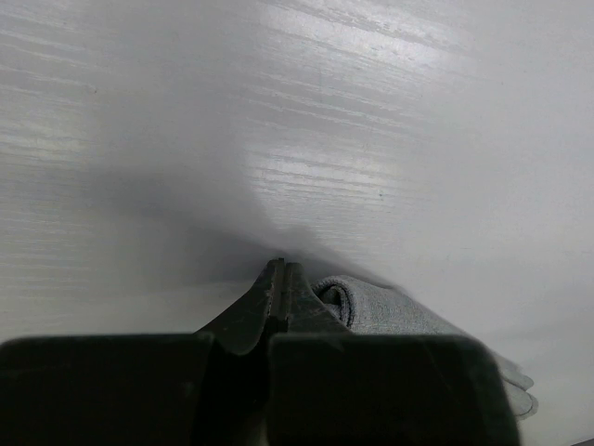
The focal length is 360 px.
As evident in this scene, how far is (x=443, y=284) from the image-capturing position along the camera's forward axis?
0.193 metres

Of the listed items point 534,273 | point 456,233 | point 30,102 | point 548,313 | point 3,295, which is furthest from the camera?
point 548,313

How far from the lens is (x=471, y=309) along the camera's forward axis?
21.6 cm

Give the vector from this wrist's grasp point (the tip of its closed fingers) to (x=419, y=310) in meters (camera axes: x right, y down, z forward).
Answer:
(0.069, 0.027, 0.039)

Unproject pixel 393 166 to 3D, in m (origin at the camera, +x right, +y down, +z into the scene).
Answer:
(0.037, -0.024, 0.141)

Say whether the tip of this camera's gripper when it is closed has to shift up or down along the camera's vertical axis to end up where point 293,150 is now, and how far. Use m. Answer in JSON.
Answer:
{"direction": "up", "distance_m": 0.042}

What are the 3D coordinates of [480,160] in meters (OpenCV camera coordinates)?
(0.077, -0.029, 0.153)

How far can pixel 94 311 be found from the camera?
13.2 centimetres

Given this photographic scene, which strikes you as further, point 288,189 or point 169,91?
point 288,189

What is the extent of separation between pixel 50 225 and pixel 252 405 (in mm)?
90

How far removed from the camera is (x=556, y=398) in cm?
36.0

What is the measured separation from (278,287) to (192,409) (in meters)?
0.077

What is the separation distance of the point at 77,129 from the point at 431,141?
11.9cm

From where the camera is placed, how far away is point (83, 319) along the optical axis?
0.132m

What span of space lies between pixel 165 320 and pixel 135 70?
0.093 meters

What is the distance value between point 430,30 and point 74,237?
132 mm

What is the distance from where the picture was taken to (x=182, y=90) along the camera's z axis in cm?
10.2

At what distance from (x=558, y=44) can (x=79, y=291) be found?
19.6cm

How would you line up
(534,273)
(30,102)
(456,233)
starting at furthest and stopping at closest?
(534,273) > (456,233) > (30,102)

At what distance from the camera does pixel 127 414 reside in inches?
1.18

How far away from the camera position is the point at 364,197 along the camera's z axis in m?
0.144

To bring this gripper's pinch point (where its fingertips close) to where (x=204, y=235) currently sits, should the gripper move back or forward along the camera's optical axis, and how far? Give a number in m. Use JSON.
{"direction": "back", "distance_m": 0.020}

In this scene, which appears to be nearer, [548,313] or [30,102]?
[30,102]

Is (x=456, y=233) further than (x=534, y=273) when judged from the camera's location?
No

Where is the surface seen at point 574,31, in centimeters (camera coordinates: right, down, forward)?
(10.3, -7.3, 13.4)

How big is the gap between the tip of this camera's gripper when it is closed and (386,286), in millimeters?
58

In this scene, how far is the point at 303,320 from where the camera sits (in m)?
0.086
